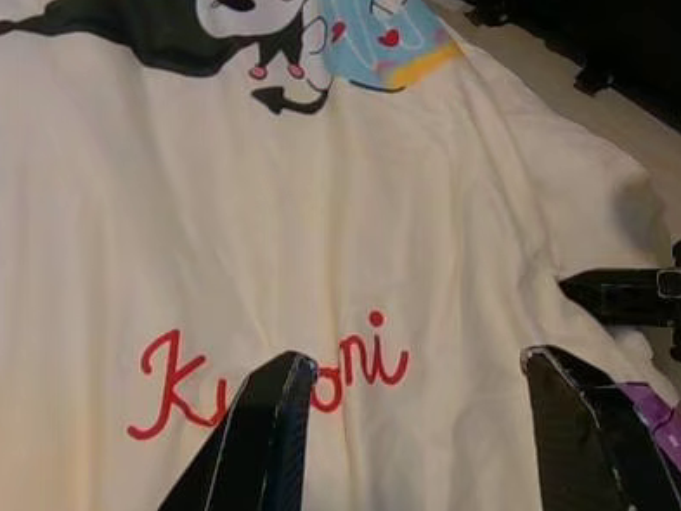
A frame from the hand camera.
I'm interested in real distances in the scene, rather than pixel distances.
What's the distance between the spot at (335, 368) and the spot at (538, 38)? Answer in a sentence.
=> In the real scene, the spot at (335, 368) and the spot at (538, 38) are separated by 91.2 centimeters, point to point.
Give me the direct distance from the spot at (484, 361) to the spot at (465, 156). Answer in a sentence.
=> The spot at (484, 361) and the spot at (465, 156) sit about 12.2 centimeters from each other.
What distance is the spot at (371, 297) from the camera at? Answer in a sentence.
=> The z-distance from the camera to the spot at (371, 297) is 33.3 centimeters.
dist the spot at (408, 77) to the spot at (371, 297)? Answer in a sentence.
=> Going straight from the spot at (408, 77) to the spot at (371, 297) covers 15.4 centimeters.
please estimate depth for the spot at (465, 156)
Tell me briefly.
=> The spot at (465, 156) sits 38.5 centimeters from the camera.
